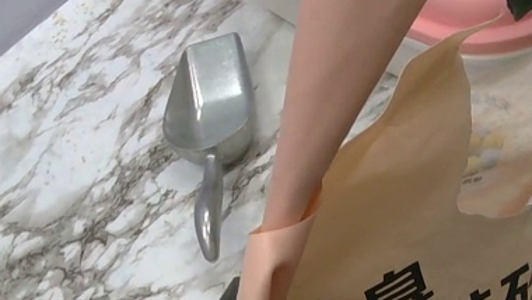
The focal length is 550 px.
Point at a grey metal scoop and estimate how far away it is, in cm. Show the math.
Location: (207, 125)
Opposite edges: (171, 145), (247, 149)
Apparent span = sqrt((247 - 171)**2 + (149 - 145)**2) = 76 px
Real span ~ 6.3 cm
Depth = focal length * real span / apparent span = 550 * 6.3 / 76 = 45.6 cm
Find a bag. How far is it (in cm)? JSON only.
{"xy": [419, 271], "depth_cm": 14.9}
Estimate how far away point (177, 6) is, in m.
0.600
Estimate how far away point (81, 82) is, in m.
0.585
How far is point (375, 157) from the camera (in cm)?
12.6
